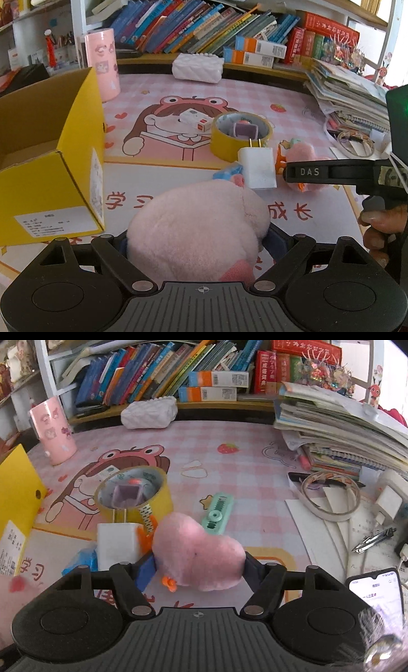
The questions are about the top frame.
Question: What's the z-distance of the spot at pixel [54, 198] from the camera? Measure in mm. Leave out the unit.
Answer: 145

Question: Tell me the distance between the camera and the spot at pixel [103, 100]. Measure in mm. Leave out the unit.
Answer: 407

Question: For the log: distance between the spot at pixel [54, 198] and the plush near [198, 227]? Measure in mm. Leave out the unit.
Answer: 136

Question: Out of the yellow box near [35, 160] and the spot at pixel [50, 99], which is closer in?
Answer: yellow box near [35, 160]

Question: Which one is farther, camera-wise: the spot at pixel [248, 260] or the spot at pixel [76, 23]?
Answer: spot at pixel [76, 23]

